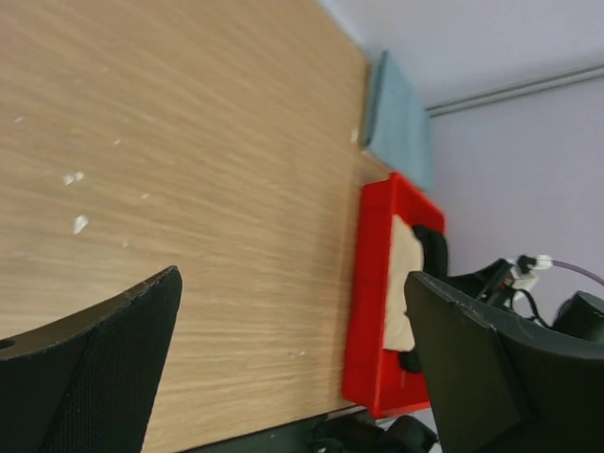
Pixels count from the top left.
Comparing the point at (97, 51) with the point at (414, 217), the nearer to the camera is the point at (97, 51).
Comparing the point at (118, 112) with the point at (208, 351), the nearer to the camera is the point at (118, 112).
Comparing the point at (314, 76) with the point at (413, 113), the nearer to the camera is the point at (314, 76).
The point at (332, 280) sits 65.5 cm from the camera.
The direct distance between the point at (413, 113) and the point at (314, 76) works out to 33.0 cm.
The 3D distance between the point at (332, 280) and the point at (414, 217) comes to 31.8 cm.
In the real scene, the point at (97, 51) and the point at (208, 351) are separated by 34.0 cm, point to point.
